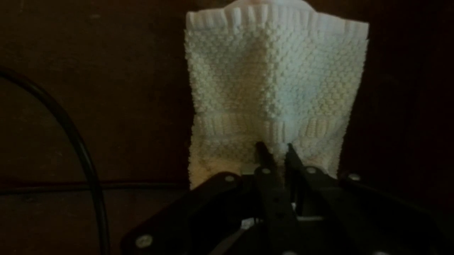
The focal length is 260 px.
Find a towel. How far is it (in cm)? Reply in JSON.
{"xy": [276, 81], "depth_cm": 14.7}
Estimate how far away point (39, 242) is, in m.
0.171
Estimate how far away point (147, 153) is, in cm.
17.9
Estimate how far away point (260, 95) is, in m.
0.151
